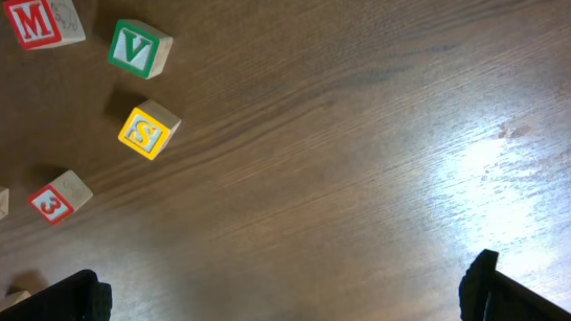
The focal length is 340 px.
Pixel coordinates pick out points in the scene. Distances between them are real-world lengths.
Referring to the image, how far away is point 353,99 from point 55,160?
0.852ft

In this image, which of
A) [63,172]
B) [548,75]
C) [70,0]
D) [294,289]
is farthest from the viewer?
[294,289]

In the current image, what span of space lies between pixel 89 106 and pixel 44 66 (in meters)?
0.043

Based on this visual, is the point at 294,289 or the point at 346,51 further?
the point at 294,289

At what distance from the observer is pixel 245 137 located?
0.921 ft

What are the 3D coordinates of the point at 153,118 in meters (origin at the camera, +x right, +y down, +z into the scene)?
(-0.096, -0.030, 0.243)

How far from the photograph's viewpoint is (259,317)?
1.173ft

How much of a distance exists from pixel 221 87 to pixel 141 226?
155 millimetres

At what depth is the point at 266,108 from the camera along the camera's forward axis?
0.272 metres

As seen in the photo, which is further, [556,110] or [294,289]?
[294,289]

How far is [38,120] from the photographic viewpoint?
0.272 m

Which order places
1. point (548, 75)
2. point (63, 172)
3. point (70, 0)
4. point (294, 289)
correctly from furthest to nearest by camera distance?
point (294, 289) > point (63, 172) > point (548, 75) > point (70, 0)

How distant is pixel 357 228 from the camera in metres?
0.316

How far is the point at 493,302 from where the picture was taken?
8.2 centimetres

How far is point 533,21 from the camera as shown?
0.825 ft

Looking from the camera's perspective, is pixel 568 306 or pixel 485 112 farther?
pixel 568 306

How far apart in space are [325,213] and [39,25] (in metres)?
0.260

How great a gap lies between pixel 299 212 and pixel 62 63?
0.755ft

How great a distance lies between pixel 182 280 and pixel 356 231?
181 millimetres

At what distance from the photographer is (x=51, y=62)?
255mm

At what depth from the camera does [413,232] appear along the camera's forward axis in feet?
1.046

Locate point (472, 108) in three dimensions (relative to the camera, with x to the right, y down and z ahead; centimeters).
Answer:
(14.7, -4.1, 27.5)

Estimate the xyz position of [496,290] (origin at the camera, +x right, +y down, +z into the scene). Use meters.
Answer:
(0.050, 0.031, 0.081)
